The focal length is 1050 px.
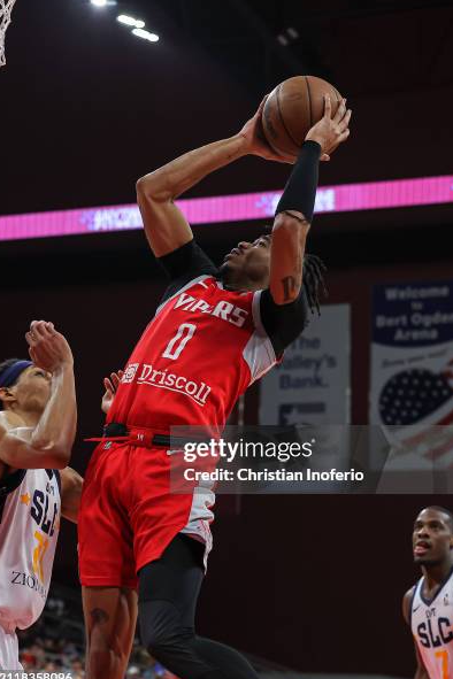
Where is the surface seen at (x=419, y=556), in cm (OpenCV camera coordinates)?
(117, 132, 638)

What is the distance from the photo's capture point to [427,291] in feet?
42.8

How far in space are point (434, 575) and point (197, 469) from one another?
3697mm

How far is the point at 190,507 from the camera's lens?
10.5 ft

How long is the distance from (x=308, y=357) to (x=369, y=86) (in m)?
3.70

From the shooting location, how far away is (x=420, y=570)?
12.3m

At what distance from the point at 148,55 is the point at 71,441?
11.8 meters

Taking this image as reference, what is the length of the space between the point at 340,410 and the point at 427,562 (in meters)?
6.43

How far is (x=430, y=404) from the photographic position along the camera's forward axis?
12.5m

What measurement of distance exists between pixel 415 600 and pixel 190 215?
785 centimetres

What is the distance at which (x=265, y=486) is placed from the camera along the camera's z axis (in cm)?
832

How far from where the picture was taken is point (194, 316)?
3.49m

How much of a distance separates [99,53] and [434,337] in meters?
6.14

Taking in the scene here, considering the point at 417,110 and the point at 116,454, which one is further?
the point at 417,110

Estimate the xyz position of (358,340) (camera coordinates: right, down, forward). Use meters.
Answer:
(1.65, 0.01, 13.18)

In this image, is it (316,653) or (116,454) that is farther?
(316,653)

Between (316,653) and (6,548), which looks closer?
(6,548)

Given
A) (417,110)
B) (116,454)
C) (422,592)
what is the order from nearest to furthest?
1. (116,454)
2. (422,592)
3. (417,110)

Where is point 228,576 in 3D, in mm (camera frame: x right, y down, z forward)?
(22, 2994, 13242)

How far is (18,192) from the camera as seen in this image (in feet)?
48.6

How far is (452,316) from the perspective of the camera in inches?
500

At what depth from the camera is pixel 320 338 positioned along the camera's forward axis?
43.2 feet

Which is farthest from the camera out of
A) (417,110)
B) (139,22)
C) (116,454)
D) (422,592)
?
(417,110)
